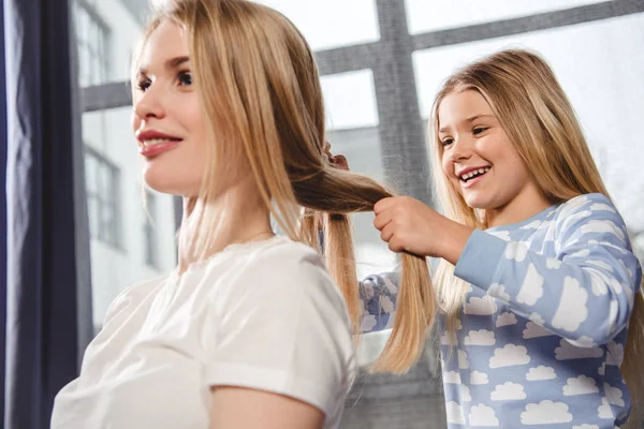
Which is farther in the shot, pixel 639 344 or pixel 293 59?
pixel 639 344

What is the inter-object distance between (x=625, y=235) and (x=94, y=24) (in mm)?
1355

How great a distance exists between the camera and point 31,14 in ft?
5.16

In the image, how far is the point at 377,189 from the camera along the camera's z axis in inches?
33.5

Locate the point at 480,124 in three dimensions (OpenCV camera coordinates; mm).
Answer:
(265, -150, 1132)

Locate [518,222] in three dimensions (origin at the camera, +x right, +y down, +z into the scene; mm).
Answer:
(331, 14, 1135)

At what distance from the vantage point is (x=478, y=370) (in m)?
1.06

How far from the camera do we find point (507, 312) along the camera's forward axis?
3.51 ft

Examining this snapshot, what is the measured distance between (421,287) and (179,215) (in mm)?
912

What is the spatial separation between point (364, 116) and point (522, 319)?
2.18ft

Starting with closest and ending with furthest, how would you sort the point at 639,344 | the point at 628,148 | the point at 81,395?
the point at 81,395 → the point at 639,344 → the point at 628,148

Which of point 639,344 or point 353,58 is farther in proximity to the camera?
point 353,58

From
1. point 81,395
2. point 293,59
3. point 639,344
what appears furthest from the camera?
point 639,344

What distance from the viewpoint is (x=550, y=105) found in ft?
3.78

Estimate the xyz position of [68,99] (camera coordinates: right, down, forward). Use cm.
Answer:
(-60, -27, 160)

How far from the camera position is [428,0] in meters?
1.61

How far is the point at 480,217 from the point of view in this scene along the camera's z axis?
1242mm

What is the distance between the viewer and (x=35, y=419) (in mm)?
1419

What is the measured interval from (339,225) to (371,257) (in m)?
0.58

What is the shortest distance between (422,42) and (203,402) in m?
1.22

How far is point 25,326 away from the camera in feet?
4.74

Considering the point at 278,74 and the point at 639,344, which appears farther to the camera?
the point at 639,344

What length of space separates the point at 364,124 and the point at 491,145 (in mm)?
487
